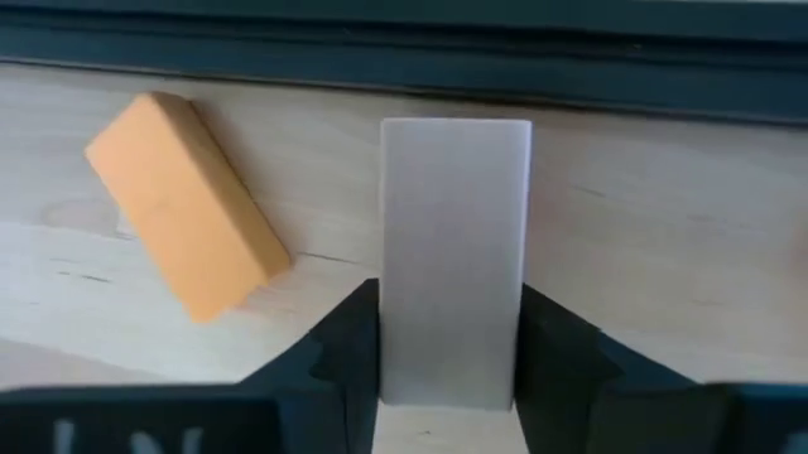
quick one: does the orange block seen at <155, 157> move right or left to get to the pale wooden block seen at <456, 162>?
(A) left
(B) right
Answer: B
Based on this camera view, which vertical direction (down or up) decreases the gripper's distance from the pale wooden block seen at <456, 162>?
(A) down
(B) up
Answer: B
